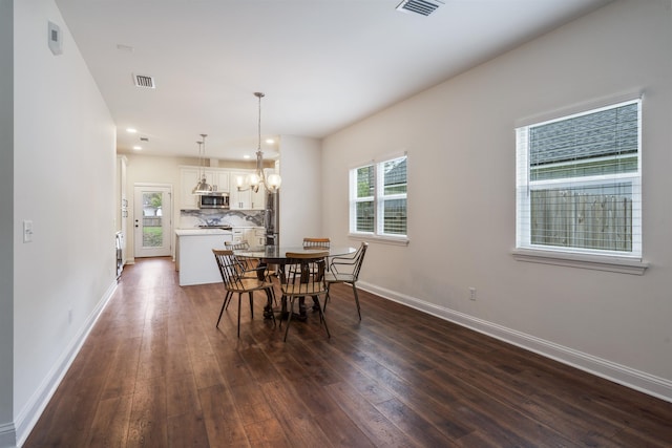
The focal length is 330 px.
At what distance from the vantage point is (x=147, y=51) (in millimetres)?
3189

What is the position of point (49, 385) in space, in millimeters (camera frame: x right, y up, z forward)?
(-1914, -1081, 2234)

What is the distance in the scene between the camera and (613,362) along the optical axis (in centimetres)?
245

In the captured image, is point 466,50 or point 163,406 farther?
point 466,50

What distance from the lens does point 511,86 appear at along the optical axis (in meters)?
3.14

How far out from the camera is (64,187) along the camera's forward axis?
2684 millimetres

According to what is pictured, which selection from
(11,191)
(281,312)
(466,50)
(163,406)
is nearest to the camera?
(11,191)

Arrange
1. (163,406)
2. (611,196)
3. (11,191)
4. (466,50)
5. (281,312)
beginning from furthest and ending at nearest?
(281,312) → (466,50) → (611,196) → (163,406) → (11,191)

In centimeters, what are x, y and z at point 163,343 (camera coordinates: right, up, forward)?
(-163, -113, 315)

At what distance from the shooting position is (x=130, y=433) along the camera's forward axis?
6.02 ft

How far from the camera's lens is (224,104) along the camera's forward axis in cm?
464

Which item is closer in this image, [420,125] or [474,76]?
[474,76]

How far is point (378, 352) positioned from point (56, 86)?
331 centimetres

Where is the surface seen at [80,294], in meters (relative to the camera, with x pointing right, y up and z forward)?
(-2.46, -0.68, 3.22)

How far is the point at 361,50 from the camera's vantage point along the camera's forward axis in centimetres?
317

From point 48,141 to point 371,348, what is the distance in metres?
2.94

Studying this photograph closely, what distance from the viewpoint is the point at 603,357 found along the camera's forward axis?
8.23 ft

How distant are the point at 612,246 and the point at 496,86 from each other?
1.78 metres

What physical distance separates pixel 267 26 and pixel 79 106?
78.2 inches

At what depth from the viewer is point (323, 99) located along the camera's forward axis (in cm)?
447

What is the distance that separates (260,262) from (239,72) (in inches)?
83.3

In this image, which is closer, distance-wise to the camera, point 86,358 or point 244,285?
point 86,358

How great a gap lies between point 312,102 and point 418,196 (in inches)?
76.2
